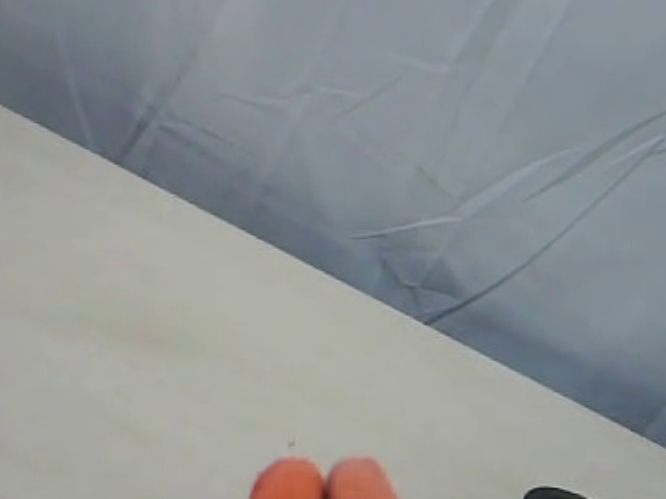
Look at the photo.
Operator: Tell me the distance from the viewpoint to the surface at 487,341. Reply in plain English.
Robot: In this image, the depth of the surface at 487,341 is roughly 782 mm.
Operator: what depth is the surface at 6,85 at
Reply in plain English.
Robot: The photo places the surface at 6,85 at a depth of 718 mm.
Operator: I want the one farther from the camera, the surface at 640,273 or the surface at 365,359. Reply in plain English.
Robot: Measured from the camera, the farther of the surface at 640,273 and the surface at 365,359 is the surface at 640,273.
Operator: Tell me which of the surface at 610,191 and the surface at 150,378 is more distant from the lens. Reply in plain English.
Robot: Between the surface at 610,191 and the surface at 150,378, the more distant from the lens is the surface at 610,191.
